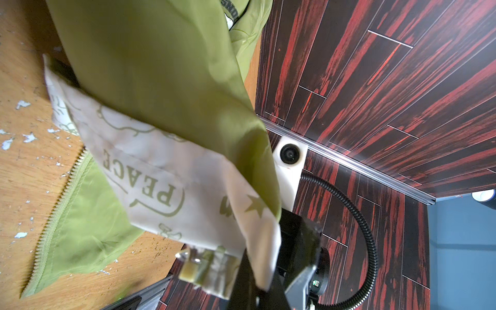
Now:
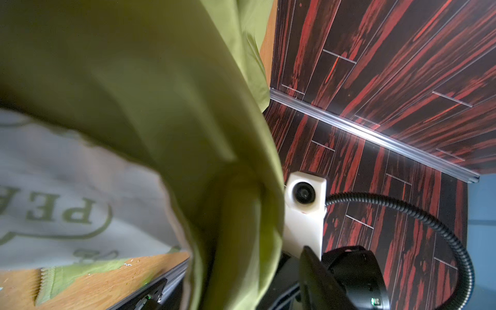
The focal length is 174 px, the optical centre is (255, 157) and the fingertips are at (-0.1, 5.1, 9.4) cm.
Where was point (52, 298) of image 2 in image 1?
[35, 293]
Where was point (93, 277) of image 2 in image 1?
[73, 279]
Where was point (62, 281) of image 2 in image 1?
[50, 275]
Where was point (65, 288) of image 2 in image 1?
[49, 284]
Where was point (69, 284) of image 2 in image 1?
[54, 280]
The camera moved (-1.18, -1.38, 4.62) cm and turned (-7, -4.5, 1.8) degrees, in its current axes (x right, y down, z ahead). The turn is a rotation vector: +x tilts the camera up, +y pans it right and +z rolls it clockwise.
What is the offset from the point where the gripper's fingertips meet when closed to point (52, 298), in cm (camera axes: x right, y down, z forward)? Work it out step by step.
Match in image 1: (35, 293)
Lens distortion: small
Without the rotation = (35, 293) rotated by (7, 4.5, -1.8) degrees = (85, 258)
Disparity in y = 258 - 298 = -40 px
Pixels from centre = 258 - 157 = 101 px
Depth = (focal length × move down - pixels from centre × move ahead) / disparity = (174 × (-1.38) - 101 × 4.62) / (-40) = (-240.12 - 466.62) / (-40) = -706.74 / (-40) = 17.7 cm
Right of the camera ≈ -20.7 cm
Down from the camera ≈ 13.3 cm
From the fingertips = (right, down, depth) - fingertips = (-20.7, 13.3, 17.7) - (-0.1, 5.1, 9.4) = (-20.6, 8.2, 8.3) cm
Is that point where the fingertips would close? no
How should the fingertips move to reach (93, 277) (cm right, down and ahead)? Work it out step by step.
Match in image 1: (73, 279)
Lens distortion: small
Without the rotation = (73, 279) rotated by (7, 4.5, -1.8) degrees = (114, 247)
Disparity in y = 247 - 277 = -30 px
Pixels from centre = 247 - 157 = 90 px
Depth = (focal length × move down - pixels from centre × move ahead) / disparity = (174 × (-1.38) - 90 × 4.62) / (-30) = (-240.12 - 415.8) / (-30) = -655.92 / (-30) = 21.9 cm
Right of the camera ≈ -20.5 cm
Down from the camera ≈ 14.1 cm
From the fingertips = (right, down, depth) - fingertips = (-20.5, 14.1, 21.9) - (-0.1, 5.1, 9.4) = (-20.4, 9.0, 12.5) cm
Is that point where the fingertips would close? no
